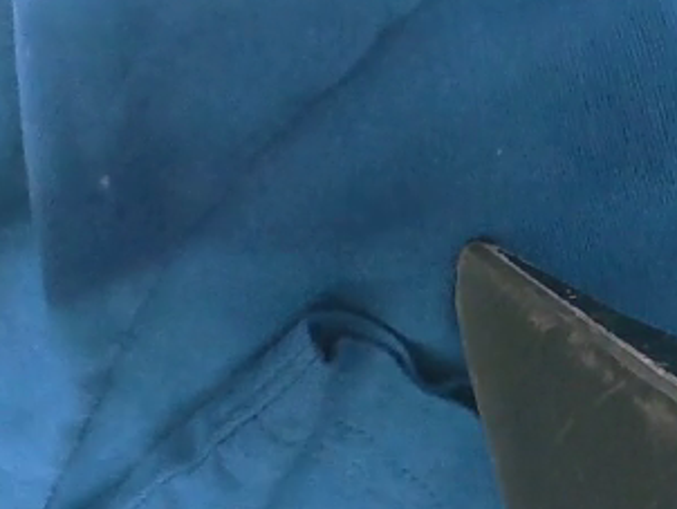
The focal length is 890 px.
Query: What distance separates the cloth at (326, 57) from the camera?
Result: Around 132 mm.
Query: What's the camera depth reading for the surface at (238, 1)?
Result: Around 126 mm.
Query: i need the depth for the surface at (247, 326)
Result: Around 154 mm.
Query: Give me the depth of the surface at (498, 108).
Result: Around 134 mm.
Query: What's the range from the camera to the surface at (581, 39)?
Result: Around 129 mm.
Query: The surface at (415, 258) closer than 90 mm to the lens? Return a boolean.
Result: False
